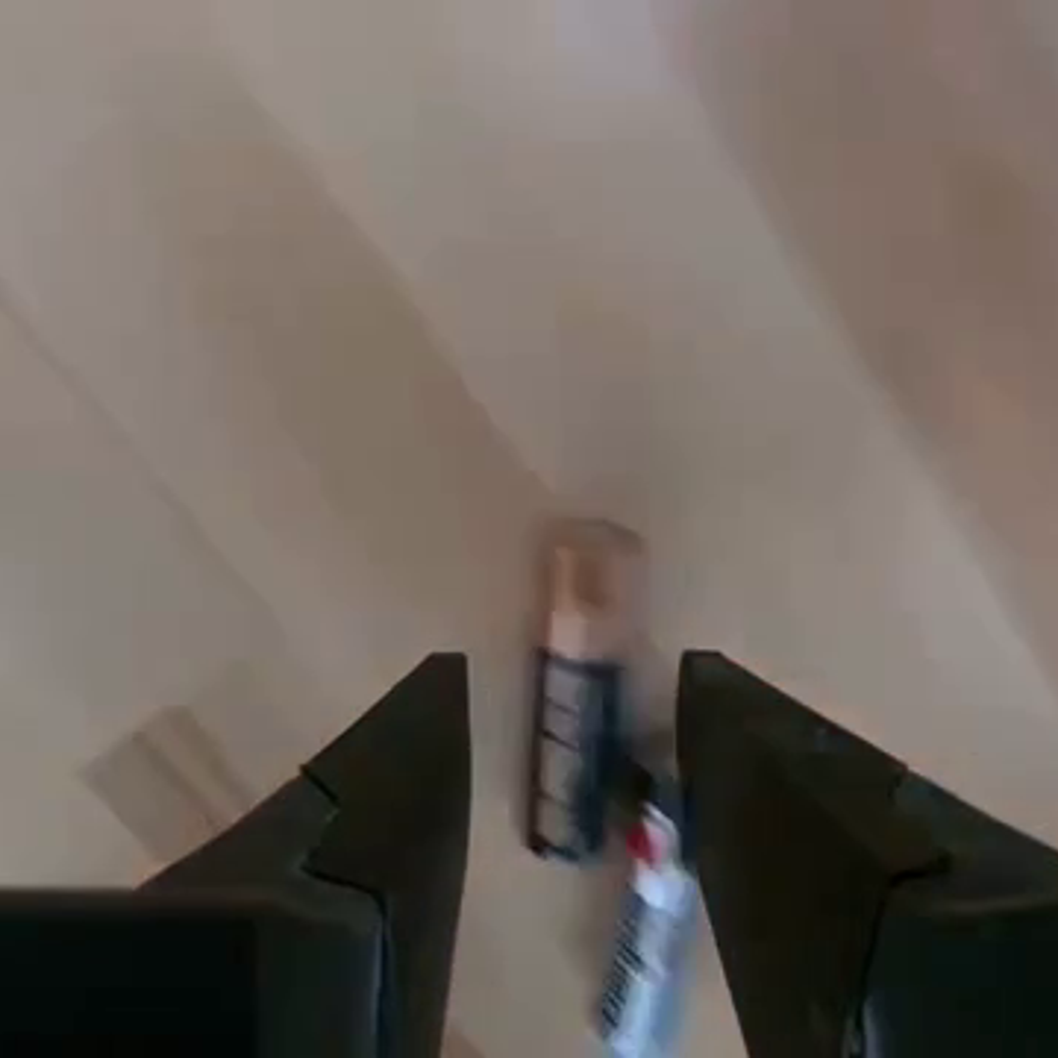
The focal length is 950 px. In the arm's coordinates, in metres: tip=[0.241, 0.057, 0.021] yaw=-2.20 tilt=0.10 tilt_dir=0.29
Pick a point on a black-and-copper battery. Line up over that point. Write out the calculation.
Black-and-copper battery: at (595, 553)
Where the gripper would land: (565, 630)
Error right in the picture ≈ 0.004 m
Error up in the picture ≈ 0.009 m
Picture right, in the arm's axes = (cos(yaw), sin(yaw)) = (cos(-2.20), sin(-2.20)) = (-0.589, -0.808)
Picture up, in the arm's axes = (-sin(yaw), cos(yaw)) = (0.808, -0.589)
Move = error right × picture right + error up × picture up = 0.004 × (-0.589, -0.808) + 0.009 × (0.808, -0.589) = (0.005, -0.009) m
New position = tip + move = (0.241, 0.057) + (0.005, -0.009) = (0.246, 0.048) m
Distance to move = √(0.005² + (-0.009)²) = 0.010 m
Lined up already (within 0.02 m)? 0.010 < 0.02, so yes
